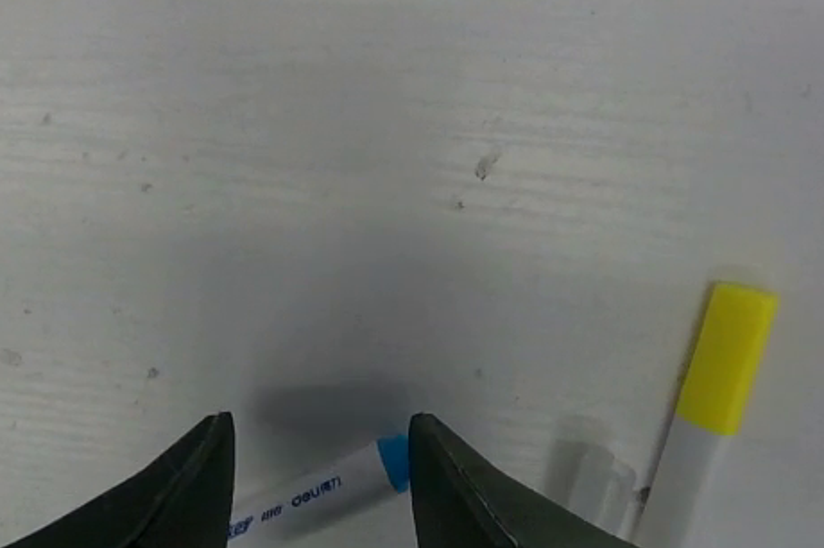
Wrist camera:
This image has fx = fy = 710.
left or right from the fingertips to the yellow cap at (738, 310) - right
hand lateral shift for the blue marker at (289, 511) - 0.7 centimeters left
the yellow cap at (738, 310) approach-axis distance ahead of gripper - 0.9 centimeters
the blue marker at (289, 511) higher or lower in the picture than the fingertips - lower
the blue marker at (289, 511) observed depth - 16.5 centimeters
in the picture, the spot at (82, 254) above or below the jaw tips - above
